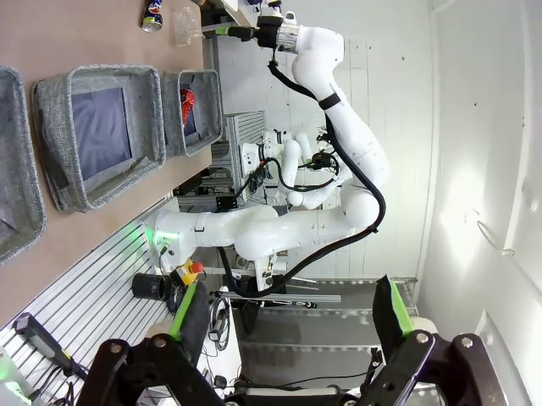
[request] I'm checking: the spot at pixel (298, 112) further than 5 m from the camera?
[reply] no
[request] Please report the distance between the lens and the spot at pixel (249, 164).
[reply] Roughly 2.13 m.
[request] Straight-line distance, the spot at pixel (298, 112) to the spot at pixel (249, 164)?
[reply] Looks like 1.72 m.
